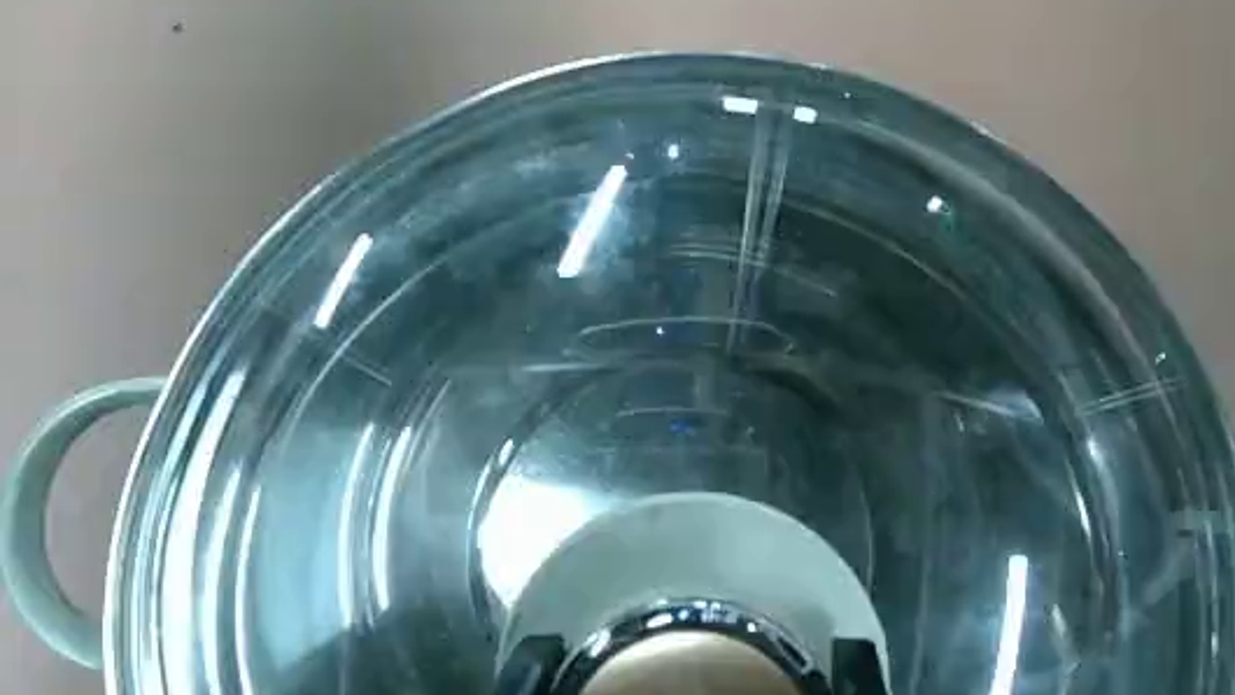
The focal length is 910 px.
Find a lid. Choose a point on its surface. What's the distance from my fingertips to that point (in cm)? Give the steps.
Where the fingertips would meet: at (701, 686), depth ≈ 15.6 cm
Lid: at (774, 285), depth ≈ 21.3 cm
Ahead = object depth - fingertip depth = 21.3 - 15.6 = 5.7 cm
Right of the fingertips ≈ 1.4 cm
Down from the fingertips ≈ -7.6 cm
Straight-line distance = √(ahead² + right² + down²) = √(5.7² + 1.4² + (-7.6)²) = 9.6 cm
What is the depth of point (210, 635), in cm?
19.2
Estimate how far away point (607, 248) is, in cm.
20.8
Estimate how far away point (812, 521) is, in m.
0.225
